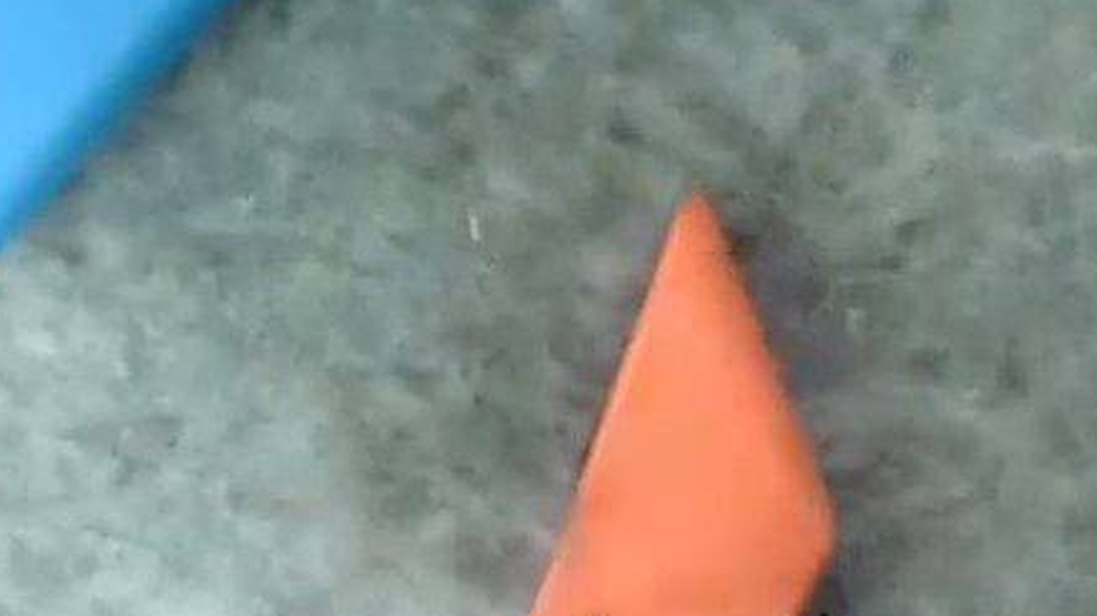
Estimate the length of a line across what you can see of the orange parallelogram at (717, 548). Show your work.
Real size ≈ 2.5 cm
Endpoints: (576, 495), (816, 585)
Size in pixels = √((816 - 576)² + (585 - 495)²) = 256 px
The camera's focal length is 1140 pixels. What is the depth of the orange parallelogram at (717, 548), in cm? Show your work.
Depth = focal length · real size / size in pixels = 1140 · 2.5 / 256 = 11.1 cm
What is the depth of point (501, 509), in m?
0.115
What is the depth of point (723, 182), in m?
0.103
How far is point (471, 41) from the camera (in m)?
0.099
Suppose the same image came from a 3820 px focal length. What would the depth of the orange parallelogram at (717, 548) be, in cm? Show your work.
Depth = focal length · real size / size in pixels = 3820 · 2.5 / 256 = 37.3 cm
